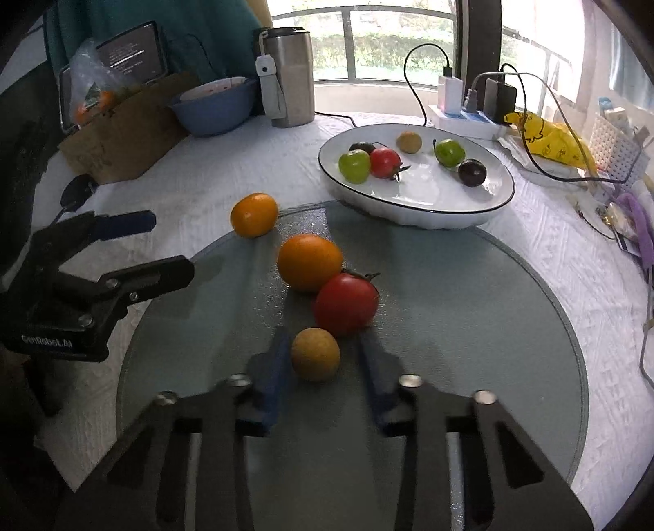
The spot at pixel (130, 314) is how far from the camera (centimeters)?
15.7 cm

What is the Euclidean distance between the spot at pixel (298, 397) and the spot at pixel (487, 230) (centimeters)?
18.1 cm

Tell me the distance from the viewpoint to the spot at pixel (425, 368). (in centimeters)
11.5 cm

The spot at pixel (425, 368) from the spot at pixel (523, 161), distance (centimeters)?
28.1 cm

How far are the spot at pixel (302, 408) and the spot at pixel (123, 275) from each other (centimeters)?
10.9 cm

